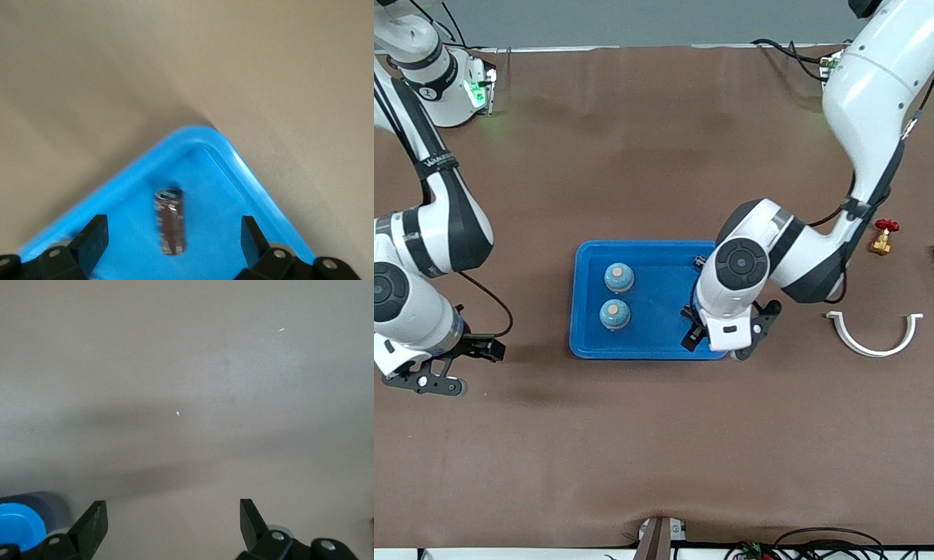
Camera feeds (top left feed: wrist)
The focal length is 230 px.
Q1. camera to point <194, 116> distance pls
(Unit: centimetres) No need to be exact. Answer in a sentence.
A1. Point <194, 116> is at a depth of 22cm.

Q2. What's the depth to the tray floor at <232, 187> (centimetres)? No need to be exact. Answer in a sentence.
A2. The estimated depth of the tray floor at <232, 187> from the camera is 23cm.

Q3. What depth does the camera see the electrolytic capacitor at <169, 220> at (centimetres)? No need to be exact. Answer in a sentence.
A3. From the viewpoint of this photo, the electrolytic capacitor at <169, 220> is 21cm away.

Q4. What is the distance between the camera and point <238, 213> (centimetres)? No need to be exact. Answer in a sentence.
A4. In camera coordinates, point <238, 213> has a depth of 24cm.

Q5. Depth of point <98, 87> from the viewer (centimetres)? No need to be exact. Answer in a sentence.
A5. The distance from the camera to point <98, 87> is 22cm.

Q6. What distance separates point <91, 56> from the camera (centimetres)? No need to be exact. Answer in a sentence.
A6. The distance from the camera to point <91, 56> is 21cm.

Q7. Calculate the distance from the electrolytic capacitor at <169, 220> to the tray floor at <232, 187>. (Unit: centimetres) No need to be exact. Answer in a sentence.
A7. Measured in 3D, the distance from the electrolytic capacitor at <169, 220> to the tray floor at <232, 187> is 7cm.

